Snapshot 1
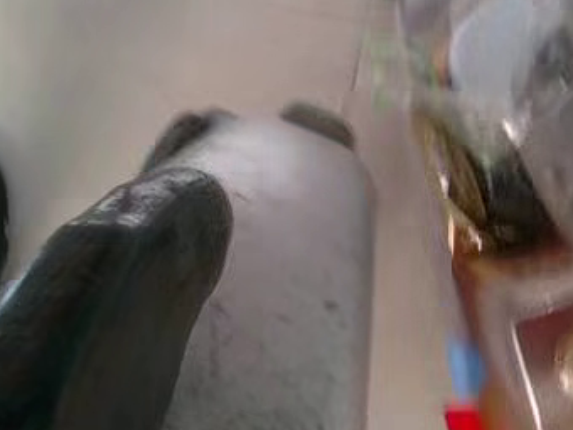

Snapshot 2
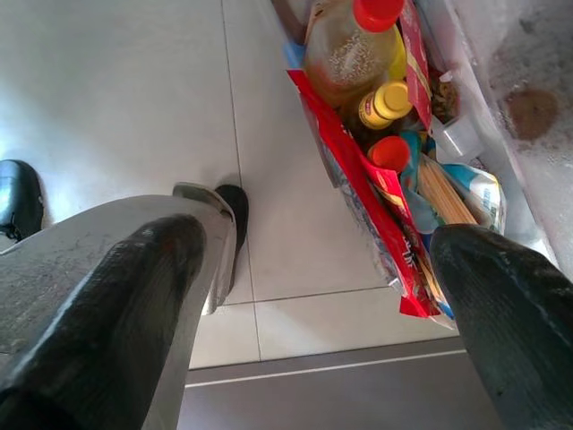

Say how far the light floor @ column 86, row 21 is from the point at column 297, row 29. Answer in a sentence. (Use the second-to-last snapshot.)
In the real scene, the light floor @ column 86, row 21 and the point at column 297, row 29 are separated by 183 millimeters, point to point.
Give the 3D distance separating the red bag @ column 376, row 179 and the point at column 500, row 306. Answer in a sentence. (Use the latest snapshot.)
From the red bag @ column 376, row 179 to the point at column 500, row 306 it is 263 millimeters.
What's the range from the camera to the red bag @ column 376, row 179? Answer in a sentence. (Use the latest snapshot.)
The depth at the red bag @ column 376, row 179 is 327 millimeters.
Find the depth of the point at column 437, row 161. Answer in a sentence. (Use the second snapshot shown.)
Measured from the camera, the point at column 437, row 161 is 364 millimeters away.
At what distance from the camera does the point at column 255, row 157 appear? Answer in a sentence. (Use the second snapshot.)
The image puts the point at column 255, row 157 at a depth of 633 millimeters.
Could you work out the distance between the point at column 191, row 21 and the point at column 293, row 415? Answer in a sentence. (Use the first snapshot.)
Going straight from the point at column 191, row 21 to the point at column 293, row 415 covers 535 millimeters.
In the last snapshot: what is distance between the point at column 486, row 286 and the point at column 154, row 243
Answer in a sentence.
The vector from the point at column 486, row 286 to the point at column 154, row 243 has a length of 71 millimeters.
